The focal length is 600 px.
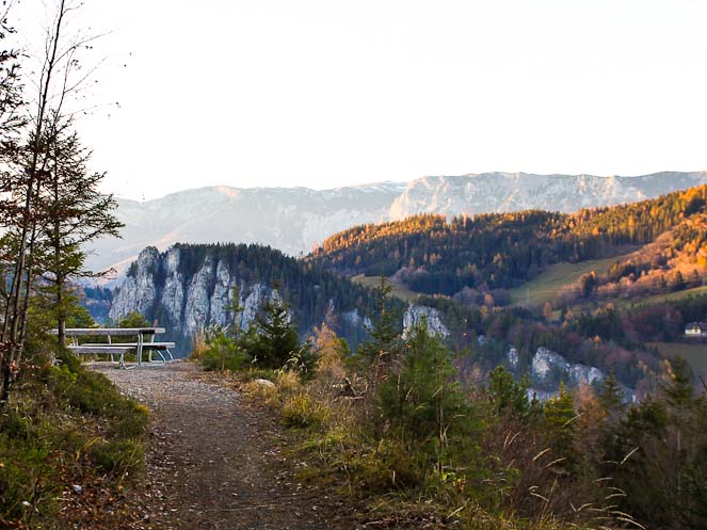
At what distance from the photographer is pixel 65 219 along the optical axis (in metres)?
8.59

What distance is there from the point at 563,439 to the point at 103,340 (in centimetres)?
1695

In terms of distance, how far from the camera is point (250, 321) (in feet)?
61.9

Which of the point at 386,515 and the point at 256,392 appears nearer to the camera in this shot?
the point at 386,515

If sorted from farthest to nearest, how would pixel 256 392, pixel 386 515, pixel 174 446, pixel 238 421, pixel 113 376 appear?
pixel 113 376 → pixel 256 392 → pixel 238 421 → pixel 174 446 → pixel 386 515

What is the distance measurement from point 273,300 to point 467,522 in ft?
40.3

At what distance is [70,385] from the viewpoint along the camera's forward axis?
9236 millimetres

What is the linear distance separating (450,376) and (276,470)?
2.69 metres

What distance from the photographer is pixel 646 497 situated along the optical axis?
21.6 metres

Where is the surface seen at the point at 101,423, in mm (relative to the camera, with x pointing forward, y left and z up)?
(8697, 3817, -2411)

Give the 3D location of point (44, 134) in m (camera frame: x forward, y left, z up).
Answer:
(7.56, 4.02, 1.69)

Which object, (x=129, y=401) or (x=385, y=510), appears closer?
(x=385, y=510)

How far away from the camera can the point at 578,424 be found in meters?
23.6

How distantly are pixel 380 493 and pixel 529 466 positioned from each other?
271 cm

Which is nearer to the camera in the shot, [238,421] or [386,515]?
[386,515]

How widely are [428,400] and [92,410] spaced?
5405 millimetres

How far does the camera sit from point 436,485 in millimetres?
6282

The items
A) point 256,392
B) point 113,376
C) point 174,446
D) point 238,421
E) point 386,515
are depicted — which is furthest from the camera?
point 113,376

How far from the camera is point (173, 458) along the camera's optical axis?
8.34m

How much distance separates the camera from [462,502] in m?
5.88

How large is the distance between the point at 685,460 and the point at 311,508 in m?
18.1

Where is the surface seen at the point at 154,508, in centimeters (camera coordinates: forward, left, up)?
(634, 220, -269)

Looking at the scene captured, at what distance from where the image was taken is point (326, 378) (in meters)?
15.2
